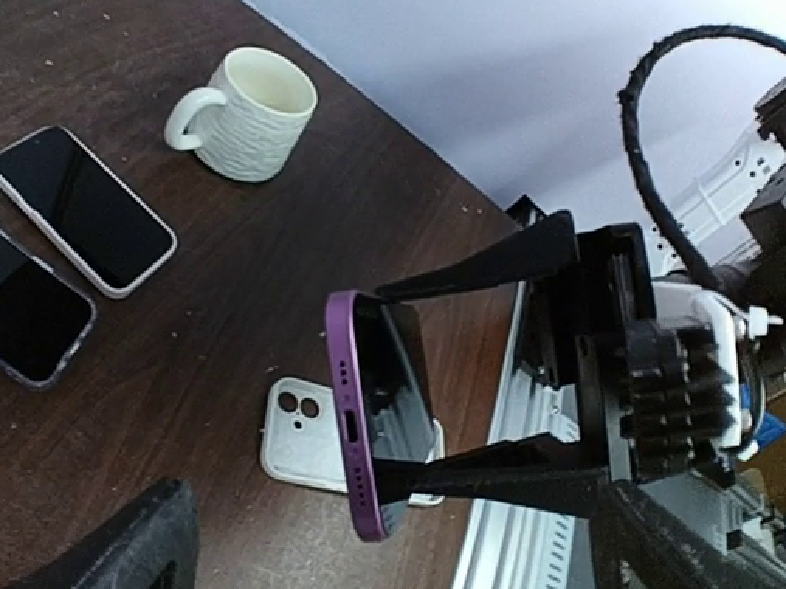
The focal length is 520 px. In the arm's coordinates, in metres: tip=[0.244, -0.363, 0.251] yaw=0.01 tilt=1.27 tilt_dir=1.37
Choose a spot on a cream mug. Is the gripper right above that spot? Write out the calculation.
Cream mug: pixel (248, 110)
Going straight down, the gripper lands at: (165, 583)
Gap right in the image ≈ -0.042 m (as if seen from straight overhead; perspective puts the point's pixel right of the landing spot)
Gap up in the image ≈ 0.333 m
Image right, in the arm's axes = (cos(yaw), sin(yaw)) = (cos(0.01), sin(0.01)) = (1.000, 0.010)
Image up, in the arm's axes = (-sin(yaw), cos(yaw)) = (-0.010, 1.000)
Move = gap right * image right + gap up * image up = -0.042 * (1.000, 0.010) + 0.333 * (-0.010, 1.000) = (-0.045, 0.333) m
New position = tip + move = (0.244, -0.363) + (-0.045, 0.333) = (0.199, -0.030) m
Length of the move = sqrt((-0.045)^2 + 0.333^2) = 0.336 m
Lined up (within 0.02 m)? 0.336 >= 0.02, so no
